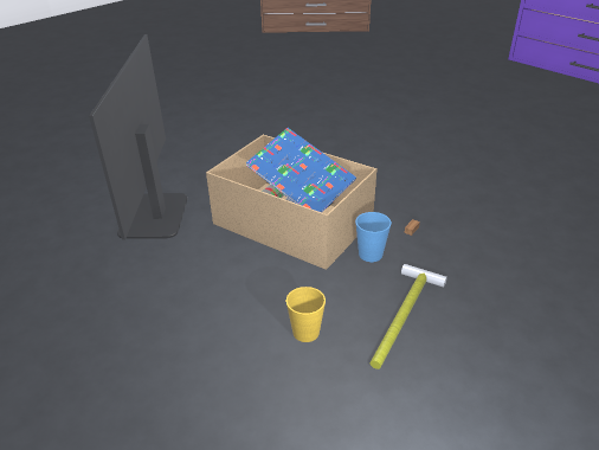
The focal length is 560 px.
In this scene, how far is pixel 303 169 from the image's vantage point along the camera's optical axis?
1.481 m

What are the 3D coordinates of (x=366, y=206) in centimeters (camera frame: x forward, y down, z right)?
(153.6, -5.0, 18.4)

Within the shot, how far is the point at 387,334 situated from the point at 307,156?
537 millimetres

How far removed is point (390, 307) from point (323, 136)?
88.7 centimetres

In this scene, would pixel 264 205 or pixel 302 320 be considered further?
pixel 264 205

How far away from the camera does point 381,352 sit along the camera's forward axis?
117.9 cm

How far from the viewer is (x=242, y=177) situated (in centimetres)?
165.3

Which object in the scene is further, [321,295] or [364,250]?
[364,250]

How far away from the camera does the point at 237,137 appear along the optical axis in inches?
80.20

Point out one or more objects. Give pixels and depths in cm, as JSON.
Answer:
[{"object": "book", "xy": [301, 171], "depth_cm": 147.8}, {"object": "hammer", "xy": [405, 309], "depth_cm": 128.1}, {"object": "cup", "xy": [372, 240], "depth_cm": 140.7}]

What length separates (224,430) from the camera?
3.480 ft

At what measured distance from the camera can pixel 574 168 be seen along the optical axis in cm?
182.8

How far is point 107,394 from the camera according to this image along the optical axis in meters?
1.133

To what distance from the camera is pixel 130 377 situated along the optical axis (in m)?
1.168

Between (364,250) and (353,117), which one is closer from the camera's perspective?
(364,250)

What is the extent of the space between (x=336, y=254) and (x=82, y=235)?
28.31 inches

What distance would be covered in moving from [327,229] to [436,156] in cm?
71.4

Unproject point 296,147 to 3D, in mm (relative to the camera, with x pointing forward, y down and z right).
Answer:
(1517, -209, -7)
